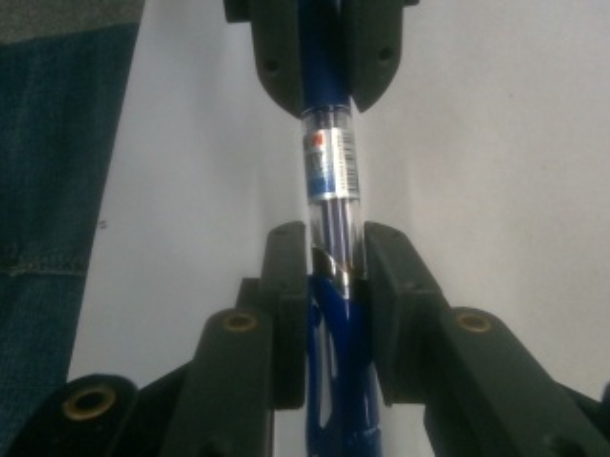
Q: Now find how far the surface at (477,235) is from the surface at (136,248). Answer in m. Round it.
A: 0.11
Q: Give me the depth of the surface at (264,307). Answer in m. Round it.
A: 0.07
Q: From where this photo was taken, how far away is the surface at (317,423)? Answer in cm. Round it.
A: 8
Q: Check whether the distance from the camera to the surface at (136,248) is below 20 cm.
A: Yes
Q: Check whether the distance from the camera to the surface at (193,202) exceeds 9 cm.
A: Yes
